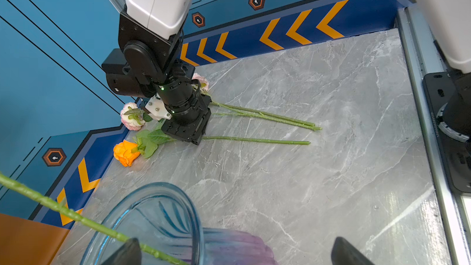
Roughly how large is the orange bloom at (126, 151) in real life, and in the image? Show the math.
Actual size ≈ 5.5 cm
Edges: (118, 144), (134, 159)
Size in the image = √((134 − 118)² + (159 − 144)²) = 22 px
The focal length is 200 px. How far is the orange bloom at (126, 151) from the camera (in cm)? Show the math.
Depth = focal length × actual size ÷ size in the image = 200 × 5.5 ÷ 22 = 50.0 cm
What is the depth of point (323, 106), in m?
0.396
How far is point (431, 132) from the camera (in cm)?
29.7
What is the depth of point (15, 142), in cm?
43.5
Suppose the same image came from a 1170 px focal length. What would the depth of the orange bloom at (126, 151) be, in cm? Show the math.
Depth = focal length × actual size ÷ size in the image = 1170 × 5.5 ÷ 22 = 292.5 cm
